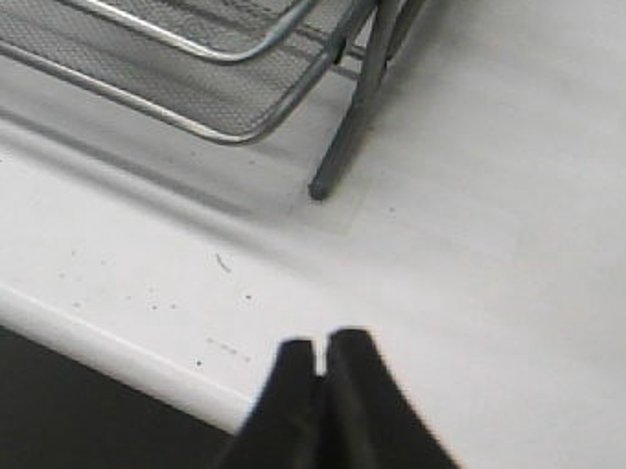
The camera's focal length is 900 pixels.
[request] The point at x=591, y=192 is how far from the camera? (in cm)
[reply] 45.9 cm.
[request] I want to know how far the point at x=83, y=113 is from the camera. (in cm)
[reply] It's about 44.6 cm away.
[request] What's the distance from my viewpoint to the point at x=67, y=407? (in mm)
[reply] The point at x=67, y=407 sits about 1132 mm away.
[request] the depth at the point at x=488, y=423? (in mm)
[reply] About 377 mm from the camera.
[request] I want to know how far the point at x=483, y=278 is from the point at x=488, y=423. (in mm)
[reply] Estimated: 71 mm.
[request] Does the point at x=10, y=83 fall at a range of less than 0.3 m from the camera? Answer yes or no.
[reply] No.
